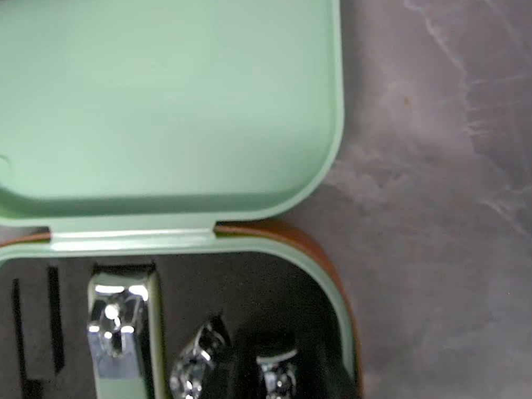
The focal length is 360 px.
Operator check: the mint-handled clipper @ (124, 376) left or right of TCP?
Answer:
left
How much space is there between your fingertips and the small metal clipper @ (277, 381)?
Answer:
0.3 inches
